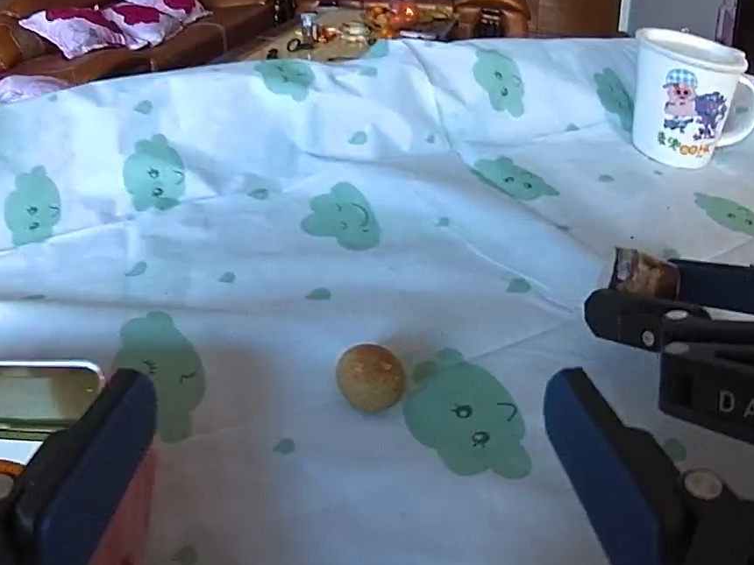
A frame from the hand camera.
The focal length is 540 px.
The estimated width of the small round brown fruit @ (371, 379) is 2.6 centimeters.
